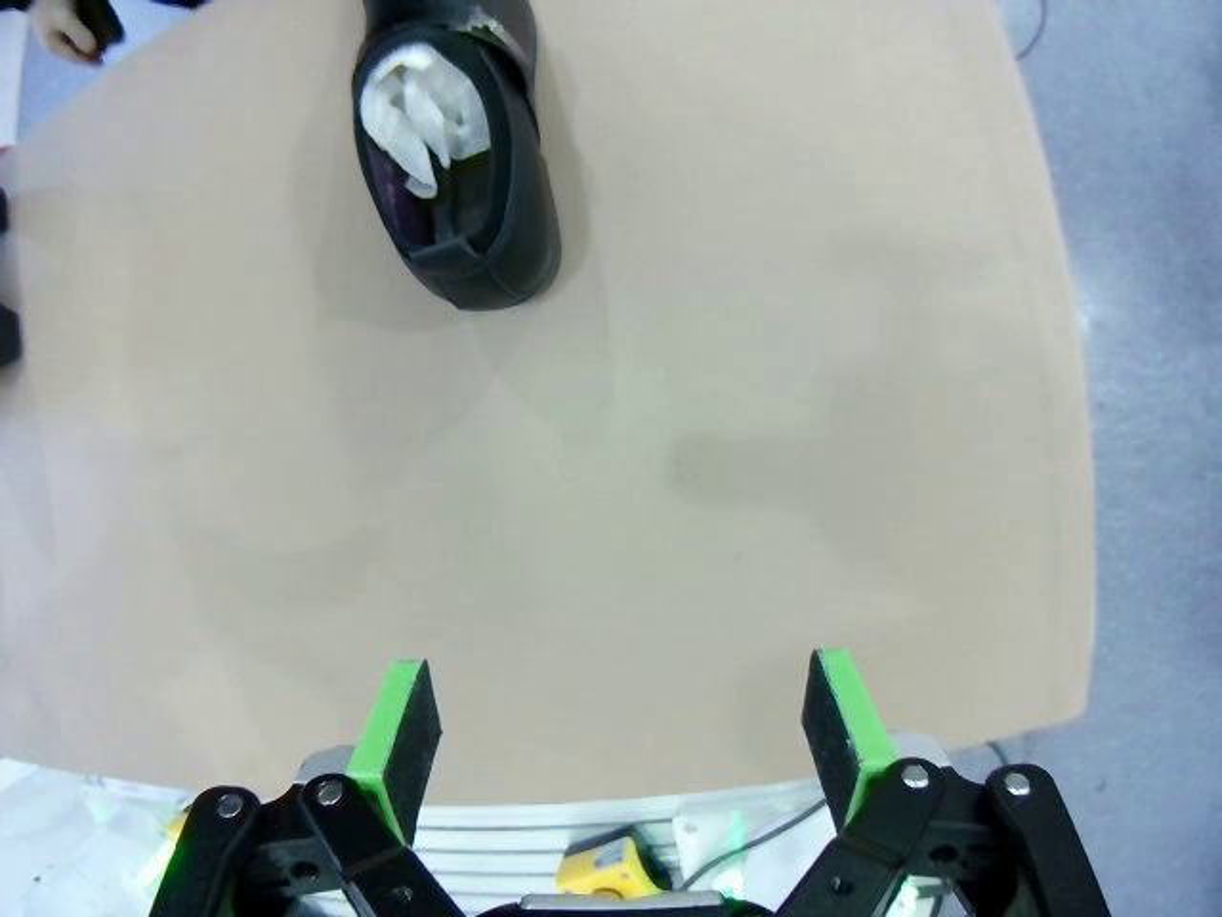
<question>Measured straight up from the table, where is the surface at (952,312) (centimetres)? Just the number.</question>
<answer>0.0</answer>
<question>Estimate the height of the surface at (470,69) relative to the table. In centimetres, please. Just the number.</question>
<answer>8.2</answer>
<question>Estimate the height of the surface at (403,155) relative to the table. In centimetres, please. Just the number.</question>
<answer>8.3</answer>
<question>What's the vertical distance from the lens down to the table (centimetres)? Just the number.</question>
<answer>36.3</answer>
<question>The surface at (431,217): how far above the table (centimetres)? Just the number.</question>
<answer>8.0</answer>
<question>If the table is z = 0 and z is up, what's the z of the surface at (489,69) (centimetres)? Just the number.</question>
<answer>7.7</answer>
